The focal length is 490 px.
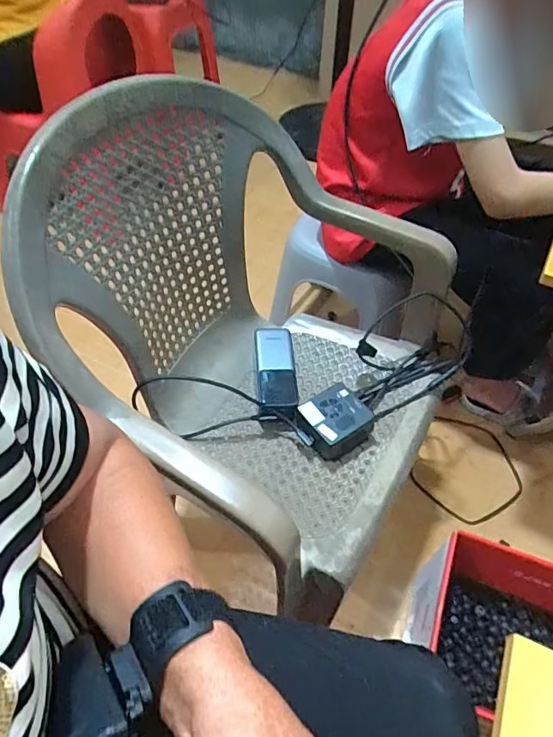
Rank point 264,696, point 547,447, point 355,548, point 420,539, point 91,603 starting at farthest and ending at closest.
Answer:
point 547,447
point 420,539
point 355,548
point 91,603
point 264,696

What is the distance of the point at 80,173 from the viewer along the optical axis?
47.6 cm

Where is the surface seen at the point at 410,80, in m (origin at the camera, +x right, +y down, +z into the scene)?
(0.170, -0.367, 0.625)

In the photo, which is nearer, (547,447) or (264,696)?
(264,696)

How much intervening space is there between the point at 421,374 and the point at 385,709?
46.8 cm

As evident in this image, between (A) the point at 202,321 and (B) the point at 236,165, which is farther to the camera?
(A) the point at 202,321

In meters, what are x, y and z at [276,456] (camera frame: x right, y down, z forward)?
(0.001, 0.116, 0.648)

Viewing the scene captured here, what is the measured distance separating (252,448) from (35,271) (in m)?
0.35

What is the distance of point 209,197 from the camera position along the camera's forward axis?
2.034 ft

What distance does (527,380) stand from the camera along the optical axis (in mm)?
1042

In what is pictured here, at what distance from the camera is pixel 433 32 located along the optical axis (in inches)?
23.54

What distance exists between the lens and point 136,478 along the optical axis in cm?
32.7

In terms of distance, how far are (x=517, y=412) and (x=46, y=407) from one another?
978 millimetres

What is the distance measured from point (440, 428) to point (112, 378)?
731mm

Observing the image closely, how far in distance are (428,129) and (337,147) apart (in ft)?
0.49

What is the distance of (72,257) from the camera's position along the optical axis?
0.46m

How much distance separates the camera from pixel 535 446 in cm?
101.1

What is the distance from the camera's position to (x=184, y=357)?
686 mm

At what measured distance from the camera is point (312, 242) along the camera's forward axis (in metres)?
0.94

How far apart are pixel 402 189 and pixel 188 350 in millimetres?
425

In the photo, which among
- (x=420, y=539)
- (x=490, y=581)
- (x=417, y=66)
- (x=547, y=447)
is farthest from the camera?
(x=547, y=447)

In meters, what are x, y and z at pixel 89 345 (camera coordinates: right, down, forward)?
(-0.189, -0.023, 0.497)

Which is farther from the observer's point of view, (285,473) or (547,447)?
(547,447)
